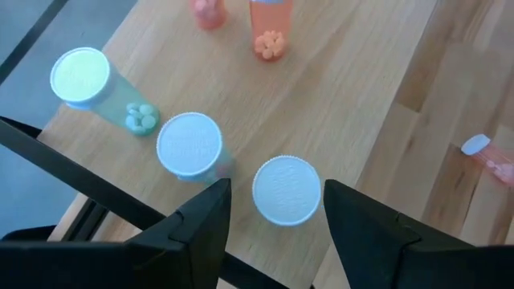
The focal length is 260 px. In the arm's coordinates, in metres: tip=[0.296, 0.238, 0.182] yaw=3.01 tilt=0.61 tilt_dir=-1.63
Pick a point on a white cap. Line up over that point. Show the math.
White cap: pixel (286, 189)
Spot straight below the gripper: (282, 192)
Error right in the image: about 0.001 m
Error up in the image: about 0.000 m
Image right, in the arm's axes = (cos(yaw), sin(yaw)) = (cos(3.01), sin(3.01)) = (-0.991, 0.131)
Image up, in the arm's axes = (-sin(yaw), cos(yaw)) = (-0.131, -0.991)
Move = error right * image right + error up * image up = 0.001 * (-0.991, 0.131) + 0.000 * (-0.131, -0.991) = (-0.001, 0.000) m
New position = tip + move = (0.296, 0.238) + (-0.001, 0.000) = (0.295, 0.238) m
Distance to move = sqrt((-0.001)^2 + 0.000^2) = 0.001 m
Lined up before the move (within 0.02 m)? 0.001 < 0.02, so yes
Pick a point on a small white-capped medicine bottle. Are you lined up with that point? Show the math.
Small white-capped medicine bottle: pixel (88, 83)
Spot straight below the gripper: (282, 192)
Error right in the image: about -0.080 m
Error up in the image: about 0.044 m
Image right, in the arm's axes = (cos(yaw), sin(yaw)) = (cos(3.01), sin(3.01)) = (-0.991, 0.131)
Image up, in the arm's axes = (-sin(yaw), cos(yaw)) = (-0.131, -0.991)
Move = error right * image right + error up * image up = -0.080 * (-0.991, 0.131) + 0.044 * (-0.131, -0.991) = (0.074, -0.054) m
New position = tip + move = (0.296, 0.238) + (0.074, -0.054) = (0.370, 0.184) m
Distance to move = sqrt(0.074^2 + (-0.054)^2) = 0.092 m
Lined up (within 0.02 m)? 0.092 >= 0.02, so no
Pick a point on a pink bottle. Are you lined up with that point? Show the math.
Pink bottle: pixel (477, 148)
Spot straight below the gripper: (282, 192)
Error right in the image: about 0.220 m
Error up in the image: about 0.061 m
Image right, in the arm's axes = (cos(yaw), sin(yaw)) = (cos(3.01), sin(3.01)) = (-0.991, 0.131)
Image up, in the arm's axes = (-sin(yaw), cos(yaw)) = (-0.131, -0.991)
Move = error right * image right + error up * image up = 0.220 * (-0.991, 0.131) + 0.061 * (-0.131, -0.991) = (-0.226, -0.032) m
New position = tip + move = (0.296, 0.238) + (-0.226, -0.032) = (0.070, 0.206) m
Distance to move = sqrt((-0.226)^2 + (-0.032)^2) = 0.228 m
Lined up (within 0.02 m)? 0.228 >= 0.02, so no
